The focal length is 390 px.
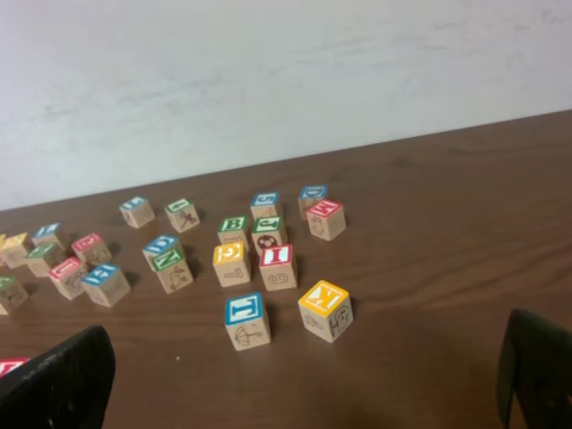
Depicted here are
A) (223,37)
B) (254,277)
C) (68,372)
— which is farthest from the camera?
(223,37)

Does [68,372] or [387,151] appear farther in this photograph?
[387,151]

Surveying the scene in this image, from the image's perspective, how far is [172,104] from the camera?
592 millimetres

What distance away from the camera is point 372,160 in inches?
22.09

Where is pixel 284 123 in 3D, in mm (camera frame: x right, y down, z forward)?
(-2, -142, 602)

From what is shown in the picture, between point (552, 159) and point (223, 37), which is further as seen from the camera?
point (223, 37)

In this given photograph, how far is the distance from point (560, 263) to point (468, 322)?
0.346 feet

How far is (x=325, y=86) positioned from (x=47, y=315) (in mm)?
457

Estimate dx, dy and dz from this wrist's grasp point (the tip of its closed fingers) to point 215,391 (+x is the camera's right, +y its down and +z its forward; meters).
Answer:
(-0.055, 0.097, 0.194)

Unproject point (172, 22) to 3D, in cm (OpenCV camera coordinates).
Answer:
(-15.6, -26.5, 53.3)

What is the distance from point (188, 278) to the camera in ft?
1.32

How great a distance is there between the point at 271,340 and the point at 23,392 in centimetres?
26.3

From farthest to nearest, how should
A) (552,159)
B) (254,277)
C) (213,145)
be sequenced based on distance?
(213,145), (552,159), (254,277)

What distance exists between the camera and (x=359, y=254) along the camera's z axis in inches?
15.22

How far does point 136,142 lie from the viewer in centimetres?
62.6

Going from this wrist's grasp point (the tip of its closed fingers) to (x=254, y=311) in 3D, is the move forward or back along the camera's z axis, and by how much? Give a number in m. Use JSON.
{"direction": "forward", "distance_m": 0.212}

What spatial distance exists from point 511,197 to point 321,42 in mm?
323

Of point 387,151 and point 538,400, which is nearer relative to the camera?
point 538,400

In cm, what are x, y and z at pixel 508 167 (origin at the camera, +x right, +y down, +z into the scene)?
(27.5, -5.8, 46.6)

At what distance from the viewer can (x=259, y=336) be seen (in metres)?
0.31

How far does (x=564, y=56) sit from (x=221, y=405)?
24.85 inches

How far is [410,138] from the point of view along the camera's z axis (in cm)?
59.9

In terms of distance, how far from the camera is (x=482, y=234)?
373 mm

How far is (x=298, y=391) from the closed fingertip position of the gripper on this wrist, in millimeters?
201

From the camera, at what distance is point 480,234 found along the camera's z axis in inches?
14.70

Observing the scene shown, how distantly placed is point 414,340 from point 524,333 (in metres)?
0.22

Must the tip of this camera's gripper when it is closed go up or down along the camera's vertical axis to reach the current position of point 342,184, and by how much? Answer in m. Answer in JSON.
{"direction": "up", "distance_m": 0.075}
